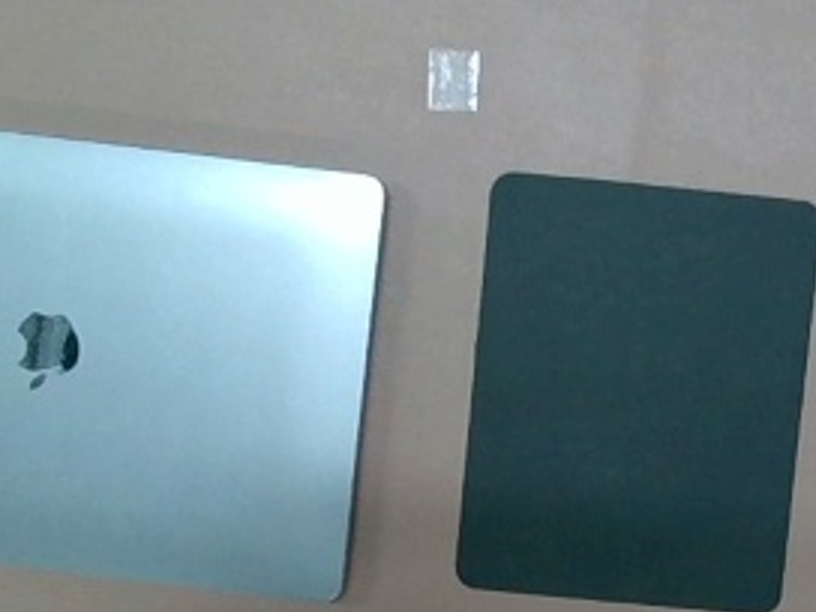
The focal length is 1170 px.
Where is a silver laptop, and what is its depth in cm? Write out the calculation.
Location: (73, 355)
Endpoints: (28, 564), (77, 141)
Apparent span = √((77 - 28)² + (564 - 141)²) = 426 px
True span ≈ 20.9 cm
Depth = focal length × true span / apparent span = 1170 × 20.9 / 426 = 57.4 cm
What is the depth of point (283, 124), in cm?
56.6
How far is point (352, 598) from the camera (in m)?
0.579
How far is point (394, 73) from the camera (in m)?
0.565
